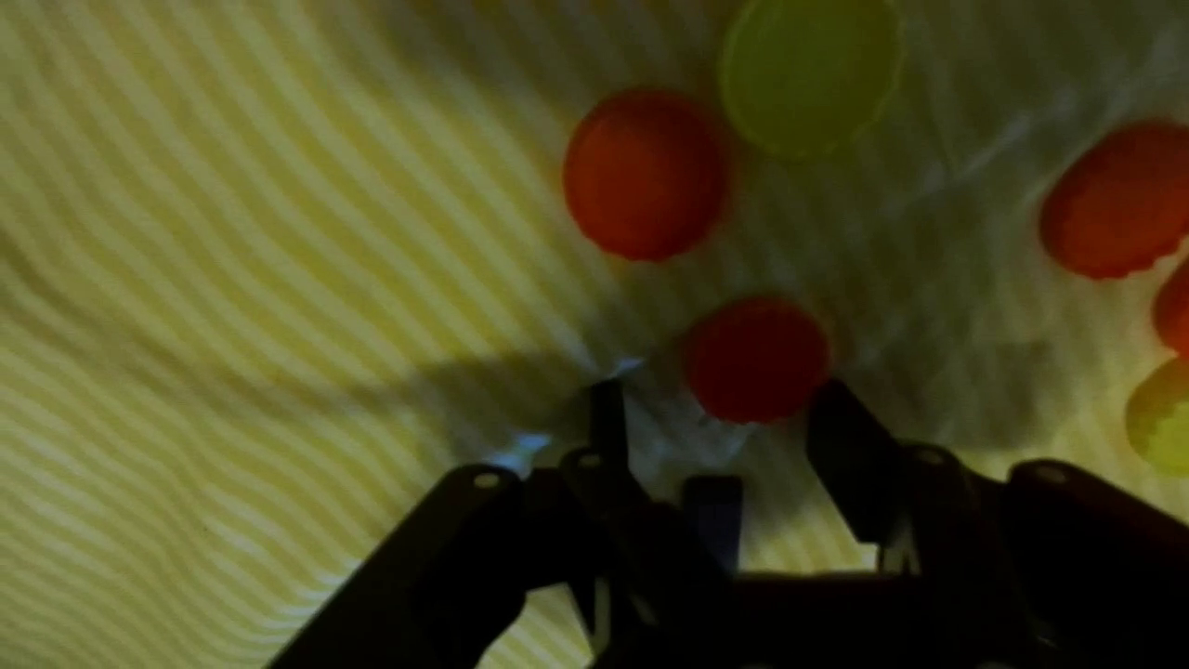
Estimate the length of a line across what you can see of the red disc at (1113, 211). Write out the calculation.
Real size: about 3.0 cm
Edge pixels: (1113, 132), (1113, 278)
Size in pixels = 278 - 132 = 146 px
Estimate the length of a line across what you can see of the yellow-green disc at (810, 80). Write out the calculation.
Real size: about 3.2 cm
Edge pixels: (718, 80), (898, 80)
Size in pixels = 898 - 718 = 180 px
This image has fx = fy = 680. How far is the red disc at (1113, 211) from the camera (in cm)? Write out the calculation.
Distance = focal length * real size / size in pixels = 680 * 3.0 / 146 = 14.0 cm
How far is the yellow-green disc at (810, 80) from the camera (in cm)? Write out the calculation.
Distance = focal length * real size / size in pixels = 680 * 3.2 / 180 = 12.1 cm
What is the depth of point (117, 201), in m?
0.13
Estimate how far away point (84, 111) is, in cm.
12.6
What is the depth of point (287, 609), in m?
0.19
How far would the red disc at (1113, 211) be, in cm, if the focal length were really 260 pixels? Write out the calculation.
Distance = focal length * real size / size in pixels = 260 * 3.0 / 146 = 5.3 cm
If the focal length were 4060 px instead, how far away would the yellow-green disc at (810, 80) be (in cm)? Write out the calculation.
Distance = focal length * real size / size in pixels = 4060 * 3.2 / 180 = 72.2 cm
